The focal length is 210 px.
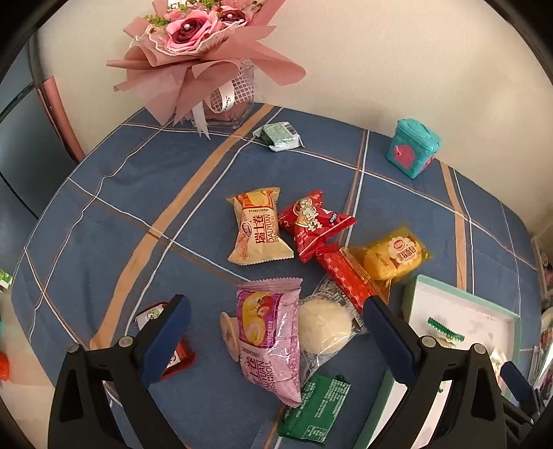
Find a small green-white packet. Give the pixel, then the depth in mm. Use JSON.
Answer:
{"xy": [282, 136], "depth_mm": 320}

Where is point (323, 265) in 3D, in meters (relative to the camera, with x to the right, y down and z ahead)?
(0.047, 0.028, 0.204)

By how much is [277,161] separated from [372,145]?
7.97 inches

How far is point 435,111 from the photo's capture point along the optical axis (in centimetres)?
28.4

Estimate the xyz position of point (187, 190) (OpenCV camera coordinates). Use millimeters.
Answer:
(-130, -70, 289)

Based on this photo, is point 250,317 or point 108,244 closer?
point 250,317

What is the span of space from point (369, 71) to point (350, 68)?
38mm

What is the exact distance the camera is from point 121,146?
0.36 meters

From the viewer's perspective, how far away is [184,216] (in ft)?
0.87

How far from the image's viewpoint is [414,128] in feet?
0.88

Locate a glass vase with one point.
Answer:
(245, 103)

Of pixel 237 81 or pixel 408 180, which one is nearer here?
pixel 237 81

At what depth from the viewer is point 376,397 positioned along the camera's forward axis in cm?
15.6

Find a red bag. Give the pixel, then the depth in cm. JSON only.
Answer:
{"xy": [313, 223], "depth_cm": 22.0}

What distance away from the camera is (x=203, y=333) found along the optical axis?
194 mm

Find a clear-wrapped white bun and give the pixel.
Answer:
(324, 326)

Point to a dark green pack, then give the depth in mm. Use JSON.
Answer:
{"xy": [316, 409], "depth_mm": 138}

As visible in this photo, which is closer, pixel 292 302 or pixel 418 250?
pixel 292 302

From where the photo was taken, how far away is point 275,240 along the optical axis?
0.21 m

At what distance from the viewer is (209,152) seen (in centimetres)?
33.2

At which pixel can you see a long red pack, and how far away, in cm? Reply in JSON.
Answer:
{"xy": [349, 278], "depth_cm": 19.5}

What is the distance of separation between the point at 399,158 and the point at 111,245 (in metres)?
0.49

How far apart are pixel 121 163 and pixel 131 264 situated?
0.25 m
